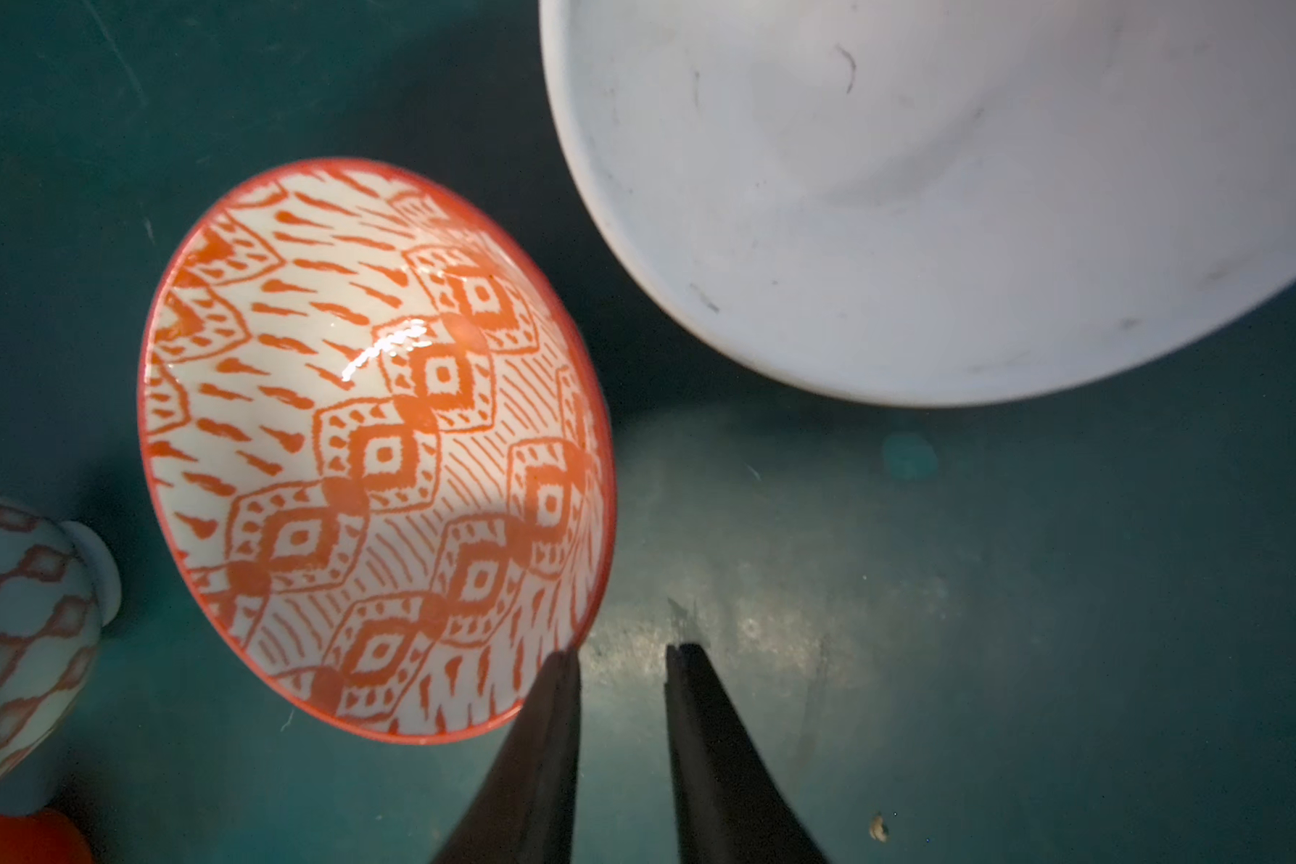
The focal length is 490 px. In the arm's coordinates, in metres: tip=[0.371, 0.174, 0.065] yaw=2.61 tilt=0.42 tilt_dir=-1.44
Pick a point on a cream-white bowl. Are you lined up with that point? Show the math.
Cream-white bowl: pixel (933, 181)
Spot straight below the gripper: (678, 563)
Error right in the image ≈ 0.056 m
Error up in the image ≈ 0.096 m
Image right, in the arm's axes = (cos(yaw), sin(yaw)) = (cos(2.61), sin(2.61)) = (-0.862, 0.507)
Image up, in the arm's axes = (-sin(yaw), cos(yaw)) = (-0.507, -0.862)
Move = error right × image right + error up × image up = 0.056 × (-0.862, 0.507) + 0.096 × (-0.507, -0.862) = (-0.097, -0.054) m
Target = tip + move = (0.371, 0.174) + (-0.097, -0.054) = (0.274, 0.120) m
Distance to move = √((-0.097)² + (-0.054)²) = 0.111 m
Lined up (within 0.02 m)? 0.111 ≥ 0.02, so no
